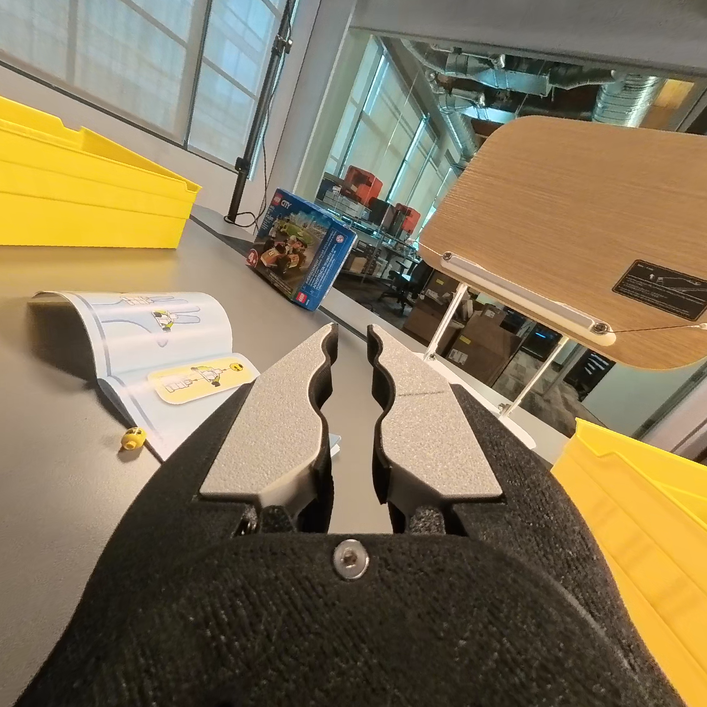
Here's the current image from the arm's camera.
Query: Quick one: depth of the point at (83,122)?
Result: 6.9 ft
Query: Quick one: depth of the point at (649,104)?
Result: 9.3 ft
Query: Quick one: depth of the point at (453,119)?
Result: 14.3 ft
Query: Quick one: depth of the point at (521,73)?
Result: 9.2 ft
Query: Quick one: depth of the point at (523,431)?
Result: 1.4 ft
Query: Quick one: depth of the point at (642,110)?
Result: 9.4 ft
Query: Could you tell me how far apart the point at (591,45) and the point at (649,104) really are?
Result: 5.0 ft
